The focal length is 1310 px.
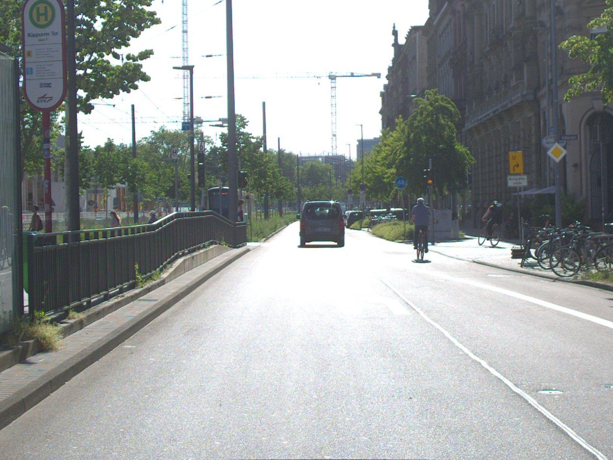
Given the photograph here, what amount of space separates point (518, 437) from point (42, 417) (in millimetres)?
3381

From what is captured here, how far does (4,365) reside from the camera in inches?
426

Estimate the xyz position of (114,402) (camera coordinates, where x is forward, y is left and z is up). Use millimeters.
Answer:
(10335, 1507, -1347)

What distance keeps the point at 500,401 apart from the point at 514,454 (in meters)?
2.22

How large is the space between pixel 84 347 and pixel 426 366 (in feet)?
11.1

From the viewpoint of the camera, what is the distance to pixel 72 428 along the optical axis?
9026 mm

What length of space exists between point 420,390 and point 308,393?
98 cm

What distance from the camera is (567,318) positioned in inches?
731

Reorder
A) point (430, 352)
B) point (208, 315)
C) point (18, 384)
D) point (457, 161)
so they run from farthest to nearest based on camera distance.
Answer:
point (457, 161) → point (208, 315) → point (430, 352) → point (18, 384)

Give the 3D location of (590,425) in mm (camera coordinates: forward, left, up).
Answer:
(9317, -2018, -1379)

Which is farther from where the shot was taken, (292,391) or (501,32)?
(501,32)

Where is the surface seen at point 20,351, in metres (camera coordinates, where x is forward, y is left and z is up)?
(11.60, 2.51, -1.06)

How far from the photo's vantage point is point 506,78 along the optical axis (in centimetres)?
7554

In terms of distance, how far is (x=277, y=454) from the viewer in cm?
817

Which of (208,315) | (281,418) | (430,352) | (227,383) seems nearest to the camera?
(281,418)

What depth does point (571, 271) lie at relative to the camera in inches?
1142

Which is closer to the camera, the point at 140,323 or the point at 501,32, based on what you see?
the point at 140,323

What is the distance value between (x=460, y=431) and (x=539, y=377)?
3.21 meters

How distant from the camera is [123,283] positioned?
18.2 metres

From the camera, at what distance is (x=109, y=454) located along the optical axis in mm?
8041

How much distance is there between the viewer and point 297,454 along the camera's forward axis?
8.17 m

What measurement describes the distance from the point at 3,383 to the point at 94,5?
918cm
